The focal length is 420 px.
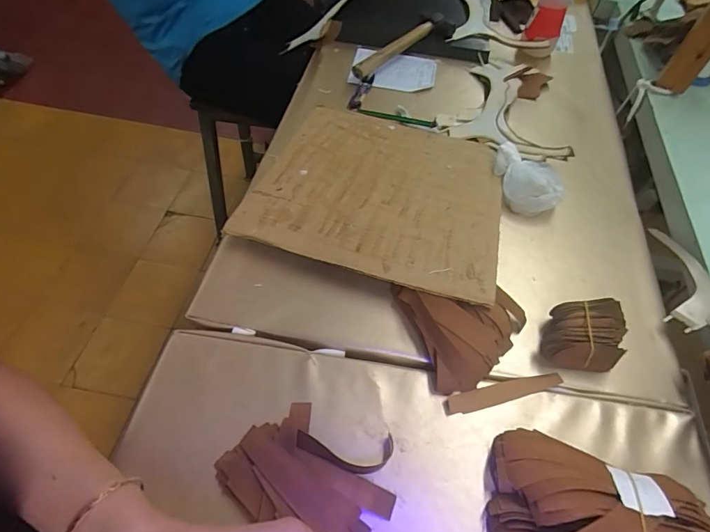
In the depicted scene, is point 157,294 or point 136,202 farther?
point 136,202

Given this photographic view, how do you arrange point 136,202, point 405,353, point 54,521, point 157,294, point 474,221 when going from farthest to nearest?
1. point 136,202
2. point 157,294
3. point 474,221
4. point 405,353
5. point 54,521

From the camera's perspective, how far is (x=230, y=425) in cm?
38.9

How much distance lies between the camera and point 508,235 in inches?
19.91

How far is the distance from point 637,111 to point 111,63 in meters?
1.559

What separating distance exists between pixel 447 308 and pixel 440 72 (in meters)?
0.438

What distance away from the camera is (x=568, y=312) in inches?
16.23

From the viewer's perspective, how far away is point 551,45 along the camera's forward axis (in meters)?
0.676

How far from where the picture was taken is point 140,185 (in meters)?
1.371

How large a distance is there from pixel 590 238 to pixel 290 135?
42.1 cm

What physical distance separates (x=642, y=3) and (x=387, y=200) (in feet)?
2.091

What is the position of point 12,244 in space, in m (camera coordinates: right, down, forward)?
(-1.000, -0.064, 1.304)

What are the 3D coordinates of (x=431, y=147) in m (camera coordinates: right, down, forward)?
(0.110, -0.167, 0.579)

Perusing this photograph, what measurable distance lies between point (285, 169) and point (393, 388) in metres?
0.306

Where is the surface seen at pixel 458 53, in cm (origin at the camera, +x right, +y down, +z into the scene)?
(17.5, -35.6, 67.9)

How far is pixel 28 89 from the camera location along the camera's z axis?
5.252ft

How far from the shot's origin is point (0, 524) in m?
0.286

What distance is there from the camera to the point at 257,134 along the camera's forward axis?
1.404m

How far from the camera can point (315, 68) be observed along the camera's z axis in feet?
2.204

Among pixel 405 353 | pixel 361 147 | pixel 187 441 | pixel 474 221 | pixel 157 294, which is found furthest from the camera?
pixel 157 294

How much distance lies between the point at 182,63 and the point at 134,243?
692mm

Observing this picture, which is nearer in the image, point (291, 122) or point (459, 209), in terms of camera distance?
point (459, 209)

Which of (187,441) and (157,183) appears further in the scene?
(157,183)
